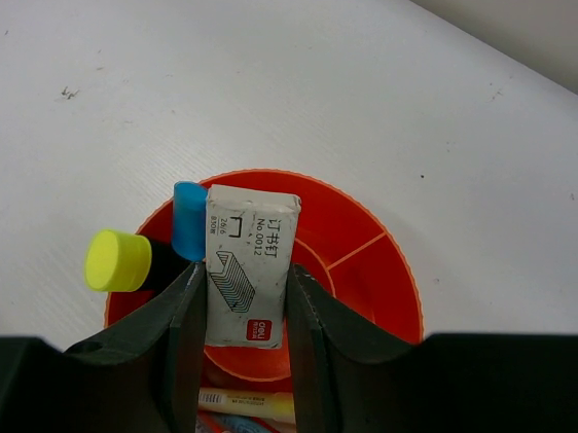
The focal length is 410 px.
Q: how far left or right do the fingers have to go to be in line with the yellow highlighter @ [256, 404]
A: 0.5 cm right.
